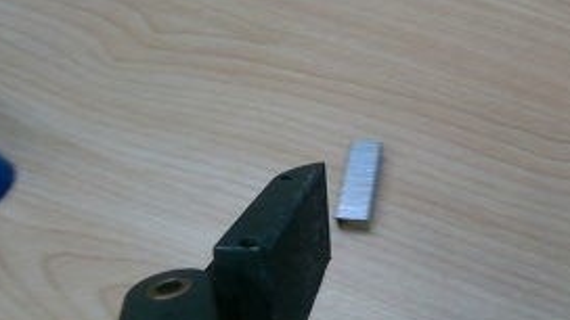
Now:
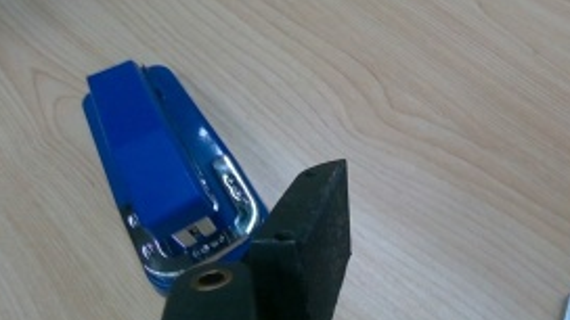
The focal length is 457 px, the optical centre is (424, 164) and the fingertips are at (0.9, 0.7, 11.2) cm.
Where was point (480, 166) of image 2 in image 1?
[256, 59]
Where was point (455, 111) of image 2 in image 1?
[227, 19]
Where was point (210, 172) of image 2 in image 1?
out of view
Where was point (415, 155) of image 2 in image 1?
[183, 67]
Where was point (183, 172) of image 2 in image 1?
out of view
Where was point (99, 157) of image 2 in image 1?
out of view
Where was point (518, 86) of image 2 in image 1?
out of view
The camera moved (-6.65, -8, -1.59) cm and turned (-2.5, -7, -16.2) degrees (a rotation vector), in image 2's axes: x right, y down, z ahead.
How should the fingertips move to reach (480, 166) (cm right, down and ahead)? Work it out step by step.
Match in image 1: (256, 59)
Lens distortion: small
Without the rotation = (256, 59) rotated by (2.5, 7, 16.2) degrees = (352, 7)
Shift in y = 7 − 166 = -159 px
Pixels from centre = 7 − 164 = -157 px
Depth = (focal length × move down − pixels from centre × move ahead) / shift = (457 × (-8) − (-157) × (-1.59)) / (-159) = (-3656 − 249.63) / (-159) = -3905.63 / (-159) = 24.6 cm
Right of the camera = (x − centre x) × depth / focal length = (480 − 424) × 24.6 / 457 = 3.0 cm
Down from the camera = (y − centre y) × depth / focal length = (166 − 164) × 24.6 / 457 = 0.1 cm
Offset = (right, down, depth) − fingertips = (3.0, 0.1, 24.6) − (0.9, 0.7, 11.2) = (2.1, -0.6, 13.4) cm
If I closed now, would that point be between the fingertips? no
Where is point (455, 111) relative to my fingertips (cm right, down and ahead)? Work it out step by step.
Match in image 1: (227, 19)
Lens distortion: small
Without the rotation = (227, 19) rotated by (2.5, 7, 16.2) degrees = (336, -38)
Shift in y = -38 − 111 = -149 px
Pixels from centre = -38 − 164 = -202 px
Depth = (focal length × move down − pixels from centre × move ahead) / shift = (457 × (-8) − (-202) × (-1.59)) / (-149) = (-3656 − 321.18) / (-149) = -3977.18 / (-149) = 26.7 cm
Right of the camera = (x − centre x) × depth / focal length = (455 − 424) × 26.7 / 457 = 1.8 cm
Down from the camera = (y − centre y) × depth / focal length = (111 − 164) × 26.7 / 457 = -3.1 cm
Offset = (right, down, depth) − fingertips = (1.8, -3.1, 26.7) − (0.9, 0.7, 11.2) = (0.9, -3.8, 15.5) cm
If I closed now, would that point be between the fingertips? no
